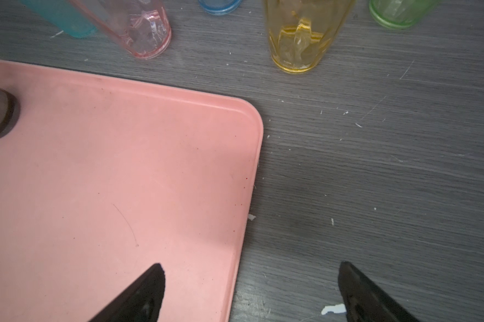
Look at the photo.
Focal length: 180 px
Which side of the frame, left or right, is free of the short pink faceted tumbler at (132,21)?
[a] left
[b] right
b
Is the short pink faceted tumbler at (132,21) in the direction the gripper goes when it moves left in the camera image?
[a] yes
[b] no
a
